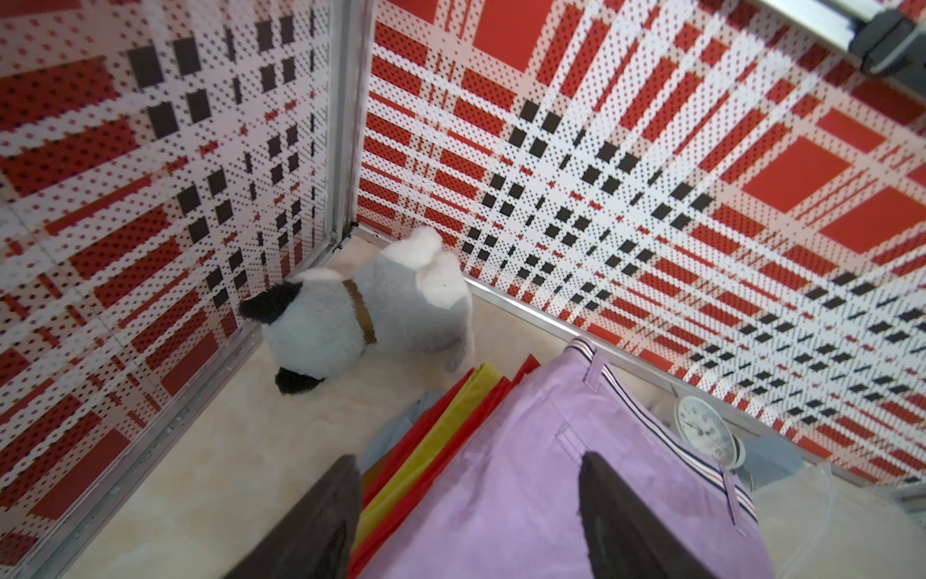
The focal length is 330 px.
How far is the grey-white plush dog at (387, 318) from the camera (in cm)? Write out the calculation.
True size ~ 22.5 cm
Opposite edges: (276, 360), (468, 288)
Size in the image = sqrt((468 - 276)**2 + (360 - 288)**2) = 205 px
Depth = focal length * true size / size in the image = 330 * 22.5 / 205 = 36.2 cm
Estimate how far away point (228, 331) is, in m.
0.421
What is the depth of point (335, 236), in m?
0.571
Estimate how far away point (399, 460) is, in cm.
29.9
